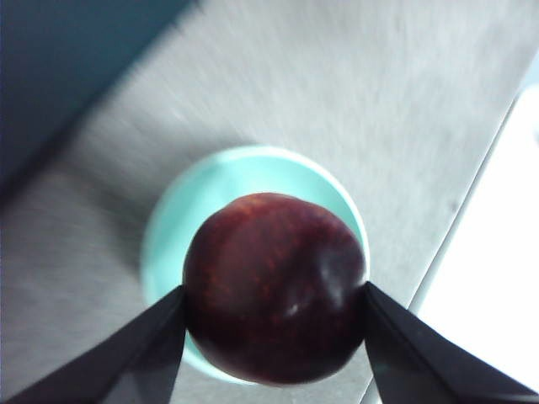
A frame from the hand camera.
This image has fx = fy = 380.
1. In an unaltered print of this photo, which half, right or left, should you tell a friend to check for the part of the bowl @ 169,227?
left
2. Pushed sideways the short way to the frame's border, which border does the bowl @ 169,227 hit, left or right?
left
